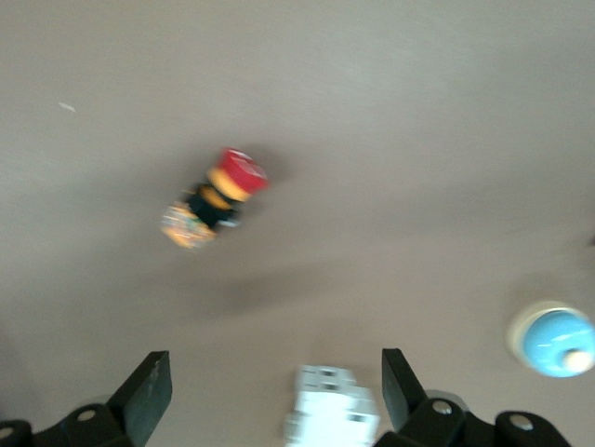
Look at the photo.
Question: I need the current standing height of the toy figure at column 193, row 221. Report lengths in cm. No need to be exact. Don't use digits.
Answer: Three centimetres

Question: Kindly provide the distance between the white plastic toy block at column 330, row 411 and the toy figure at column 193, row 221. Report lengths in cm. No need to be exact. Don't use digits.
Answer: Twenty centimetres

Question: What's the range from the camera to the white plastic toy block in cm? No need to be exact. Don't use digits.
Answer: Thirty centimetres

